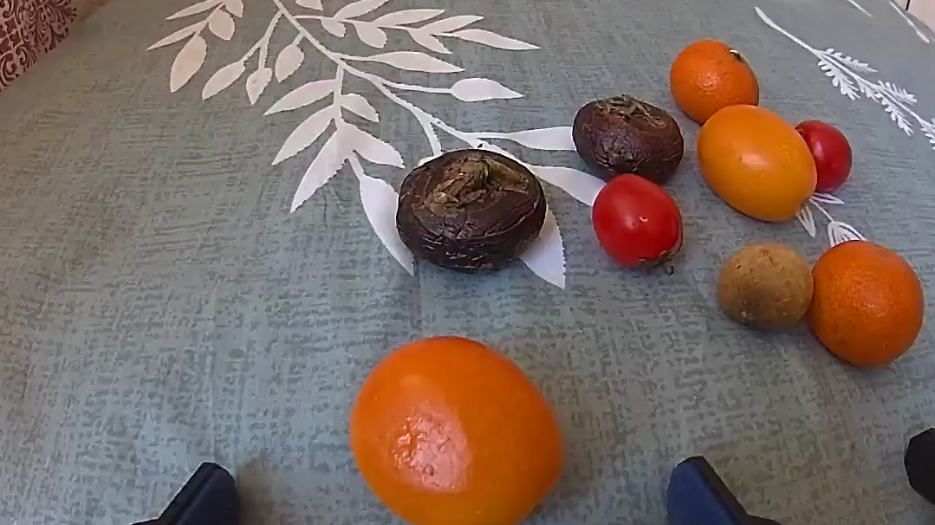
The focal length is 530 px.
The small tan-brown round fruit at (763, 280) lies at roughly 12.5 centimeters from the camera.
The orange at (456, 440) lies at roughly 8.9 centimeters from the camera.
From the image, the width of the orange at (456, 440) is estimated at 3.9 centimeters.
